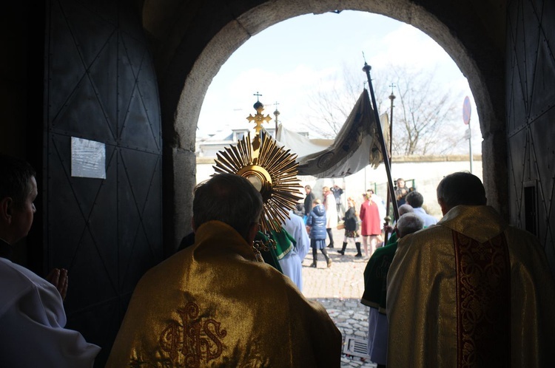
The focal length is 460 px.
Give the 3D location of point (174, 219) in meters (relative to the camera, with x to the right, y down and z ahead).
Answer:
(-1.02, 0.35, 4.57)

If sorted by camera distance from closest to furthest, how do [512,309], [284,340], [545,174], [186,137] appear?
[284,340]
[512,309]
[545,174]
[186,137]

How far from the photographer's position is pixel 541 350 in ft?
7.27

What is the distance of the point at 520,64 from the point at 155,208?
3249mm

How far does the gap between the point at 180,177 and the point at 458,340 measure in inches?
123

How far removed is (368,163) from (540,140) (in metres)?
3.61

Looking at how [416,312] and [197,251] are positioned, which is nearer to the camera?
[197,251]

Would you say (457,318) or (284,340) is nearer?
(284,340)

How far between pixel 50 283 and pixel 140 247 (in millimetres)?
2322

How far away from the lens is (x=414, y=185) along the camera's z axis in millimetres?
14094

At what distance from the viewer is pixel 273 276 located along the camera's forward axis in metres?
1.48

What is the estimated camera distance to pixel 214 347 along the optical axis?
4.79 ft

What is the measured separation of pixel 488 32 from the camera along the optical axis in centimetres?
400

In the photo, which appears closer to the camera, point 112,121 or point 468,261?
point 468,261

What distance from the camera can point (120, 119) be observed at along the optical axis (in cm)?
379

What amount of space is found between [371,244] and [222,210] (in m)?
9.29

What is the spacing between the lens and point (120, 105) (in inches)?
150

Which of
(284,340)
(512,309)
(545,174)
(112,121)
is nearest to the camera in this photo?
(284,340)

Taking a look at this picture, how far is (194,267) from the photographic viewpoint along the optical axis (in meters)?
1.49

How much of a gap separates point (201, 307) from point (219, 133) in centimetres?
3849

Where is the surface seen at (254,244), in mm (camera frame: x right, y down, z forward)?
(-155, 421, 3195)

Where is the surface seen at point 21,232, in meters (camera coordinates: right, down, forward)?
(-0.92, 0.17, 1.66)

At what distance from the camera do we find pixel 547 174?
8.96 ft
